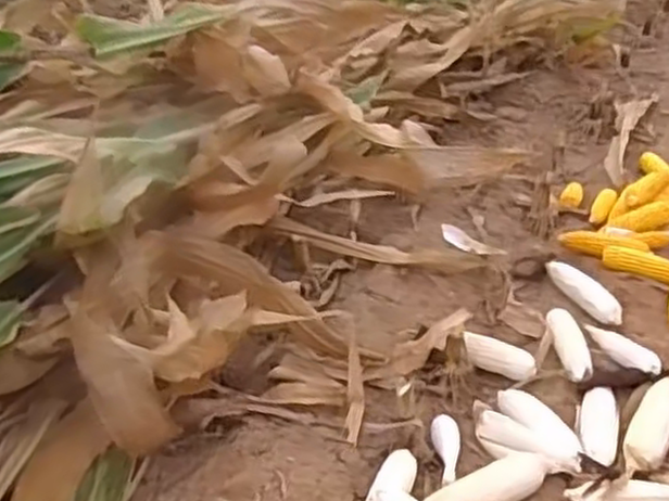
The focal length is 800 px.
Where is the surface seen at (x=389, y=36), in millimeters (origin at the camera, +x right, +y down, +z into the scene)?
(147, -575, 2143)

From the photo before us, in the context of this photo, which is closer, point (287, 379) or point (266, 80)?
point (287, 379)

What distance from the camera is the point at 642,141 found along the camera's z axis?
7.307ft

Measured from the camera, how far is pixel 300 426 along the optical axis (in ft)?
4.057

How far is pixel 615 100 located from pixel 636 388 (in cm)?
127.4

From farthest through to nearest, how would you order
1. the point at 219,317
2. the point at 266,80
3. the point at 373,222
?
the point at 373,222
the point at 266,80
the point at 219,317

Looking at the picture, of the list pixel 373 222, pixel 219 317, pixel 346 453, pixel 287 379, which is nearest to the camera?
pixel 219 317

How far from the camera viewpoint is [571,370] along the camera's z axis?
1.358 meters

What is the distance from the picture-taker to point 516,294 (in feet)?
5.374

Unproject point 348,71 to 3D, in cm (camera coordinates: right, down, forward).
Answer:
(3.4, -44.4, 197.8)

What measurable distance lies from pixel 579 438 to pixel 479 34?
1.506 metres

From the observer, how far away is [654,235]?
175.5cm

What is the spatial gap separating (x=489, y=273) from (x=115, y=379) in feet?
2.561

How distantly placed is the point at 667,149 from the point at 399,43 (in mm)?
808

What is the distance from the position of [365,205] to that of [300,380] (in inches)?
27.34

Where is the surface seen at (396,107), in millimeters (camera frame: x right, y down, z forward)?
(167, -381, 2129)

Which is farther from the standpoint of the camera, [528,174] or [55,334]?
[528,174]

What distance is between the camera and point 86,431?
1.254m

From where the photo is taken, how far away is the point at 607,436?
1.213 meters

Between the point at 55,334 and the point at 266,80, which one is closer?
the point at 55,334

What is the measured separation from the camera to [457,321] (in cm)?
133.1

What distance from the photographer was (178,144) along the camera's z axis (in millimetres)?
1470

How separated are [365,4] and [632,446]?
139.3cm
